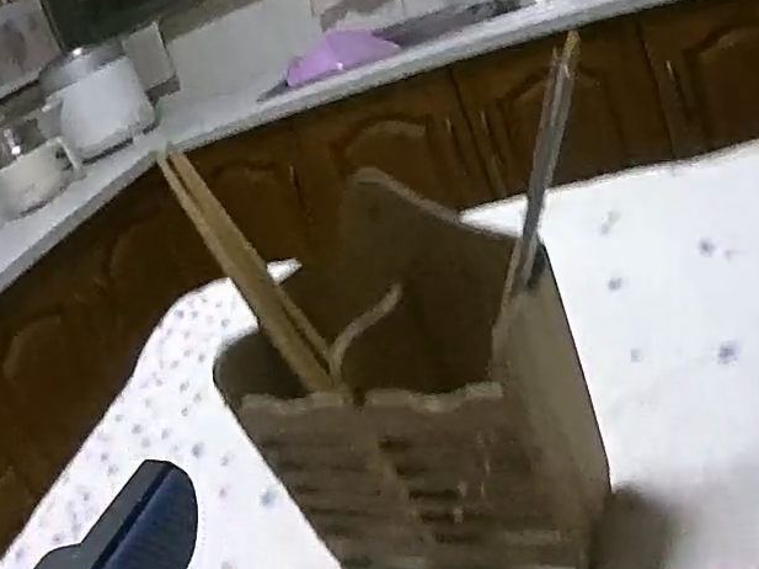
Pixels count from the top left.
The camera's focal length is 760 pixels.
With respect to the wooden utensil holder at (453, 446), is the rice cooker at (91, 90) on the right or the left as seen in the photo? left
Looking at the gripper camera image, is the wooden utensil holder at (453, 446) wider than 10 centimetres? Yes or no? Yes
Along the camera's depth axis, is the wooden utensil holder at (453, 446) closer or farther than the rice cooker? closer
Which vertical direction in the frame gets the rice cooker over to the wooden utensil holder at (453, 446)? down
